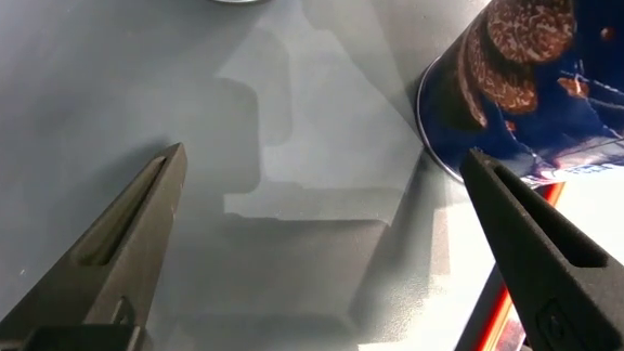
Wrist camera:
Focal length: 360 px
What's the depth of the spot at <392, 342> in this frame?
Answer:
Its depth is about 13.4 centimetres.
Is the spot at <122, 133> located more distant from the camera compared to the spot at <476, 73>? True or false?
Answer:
True
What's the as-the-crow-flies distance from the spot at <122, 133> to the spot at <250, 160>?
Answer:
Roughly 5.1 centimetres.
